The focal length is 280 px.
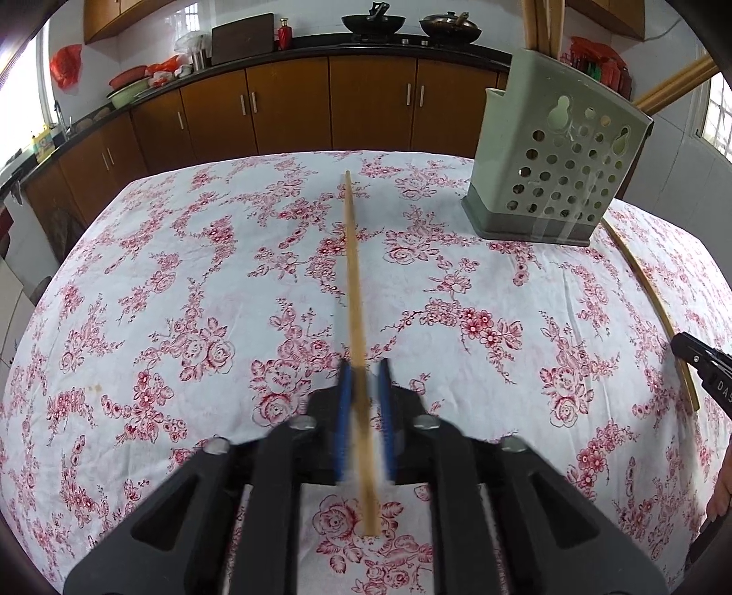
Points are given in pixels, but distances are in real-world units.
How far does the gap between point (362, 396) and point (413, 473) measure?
56 mm

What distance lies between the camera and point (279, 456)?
0.195ft

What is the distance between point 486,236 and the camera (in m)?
0.197

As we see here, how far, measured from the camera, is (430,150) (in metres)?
1.224

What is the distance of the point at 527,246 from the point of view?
0.195m

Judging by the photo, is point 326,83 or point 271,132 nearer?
point 326,83

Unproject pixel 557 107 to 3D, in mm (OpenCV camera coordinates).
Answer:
(115, -113, 110)

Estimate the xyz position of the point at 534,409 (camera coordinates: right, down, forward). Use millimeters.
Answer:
(85, 56, 115)

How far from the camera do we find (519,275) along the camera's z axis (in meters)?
0.173

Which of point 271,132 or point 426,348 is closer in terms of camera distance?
point 426,348

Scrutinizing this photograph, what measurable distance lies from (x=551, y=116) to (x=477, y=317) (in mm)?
135

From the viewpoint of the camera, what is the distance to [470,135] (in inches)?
44.65

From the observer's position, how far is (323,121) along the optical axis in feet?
3.639

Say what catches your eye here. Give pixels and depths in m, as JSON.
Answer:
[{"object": "light bamboo chopstick", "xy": [353, 256], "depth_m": 0.180}]

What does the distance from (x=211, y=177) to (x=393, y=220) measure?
21.2cm

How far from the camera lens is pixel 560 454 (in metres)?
0.098

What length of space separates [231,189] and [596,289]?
33.5 centimetres

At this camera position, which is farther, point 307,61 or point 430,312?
point 307,61
